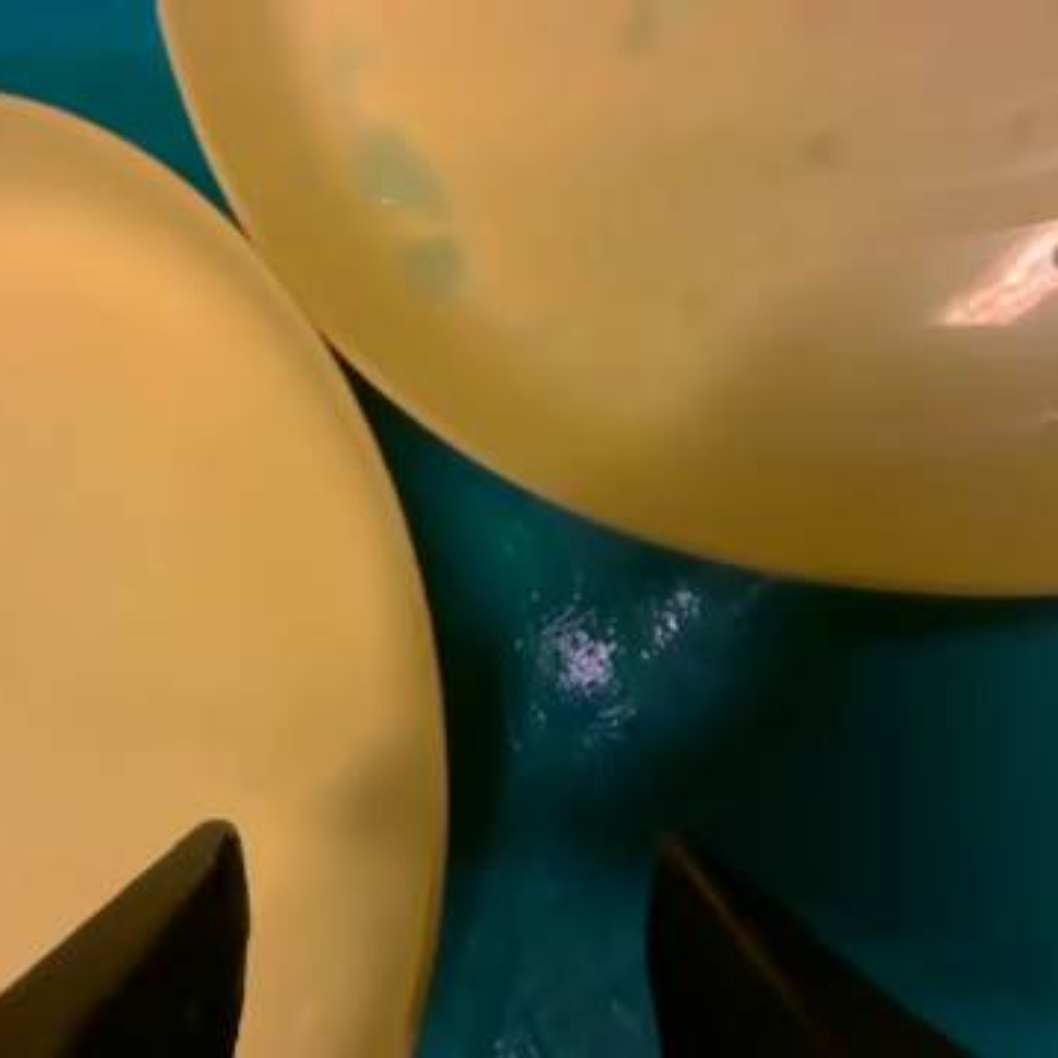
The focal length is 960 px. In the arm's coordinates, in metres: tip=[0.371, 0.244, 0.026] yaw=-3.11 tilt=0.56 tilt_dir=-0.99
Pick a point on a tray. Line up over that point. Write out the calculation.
Tray: at (924, 768)
Where the gripper would land: (517, 802)
Error right in the picture ≈ 0.048 m
Error up in the picture ≈ 0.007 m
Picture right, in the arm's axes = (cos(yaw), sin(yaw)) = (cos(-3.11), sin(-3.11)) = (-1.000, -0.032)
Picture up, in the arm's axes = (-sin(yaw), cos(yaw)) = (0.032, -1.000)
Move = error right · picture right + error up · picture up = 0.048 · (-1.000, -0.032) + 0.007 · (0.032, -1.000) = (-0.048, -0.009) m
Goal = tip + move = (0.371, 0.244) + (-0.048, -0.009) = (0.323, 0.235) m
Distance to move = √((-0.048)² + (-0.009)²) = 0.049 m
Lined up already (within 0.02 m)? 0.049 ≥ 0.02, so no
